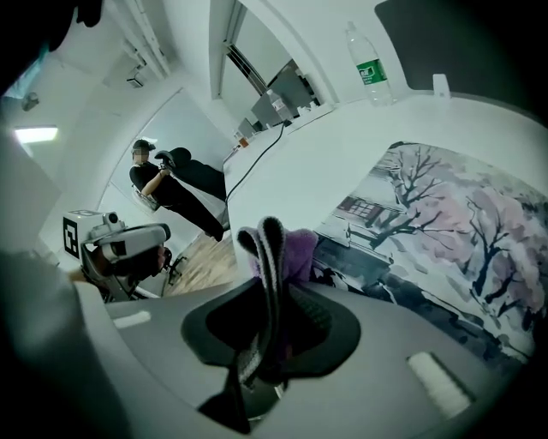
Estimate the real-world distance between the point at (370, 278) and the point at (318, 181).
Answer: 144 mm
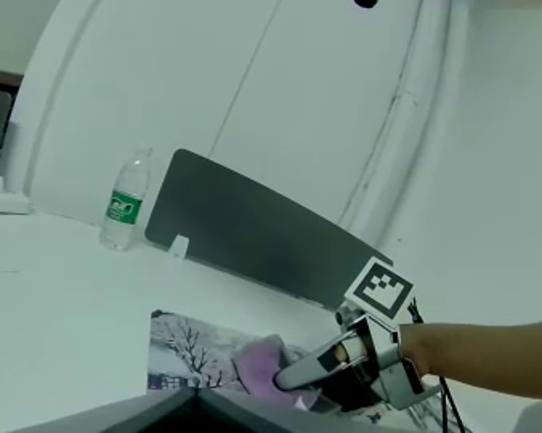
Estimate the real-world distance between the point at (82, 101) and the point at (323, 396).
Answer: 807 mm
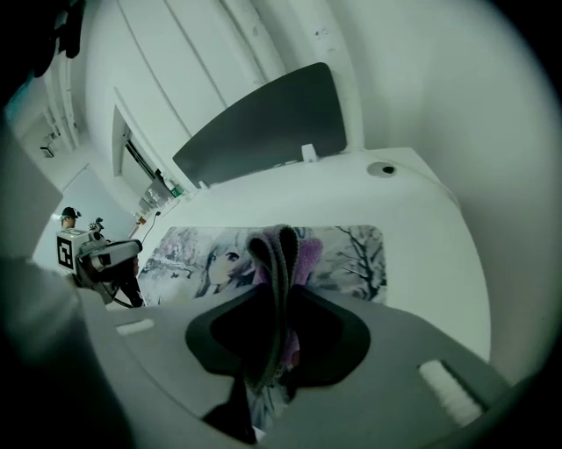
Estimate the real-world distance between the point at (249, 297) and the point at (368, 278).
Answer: 139 mm
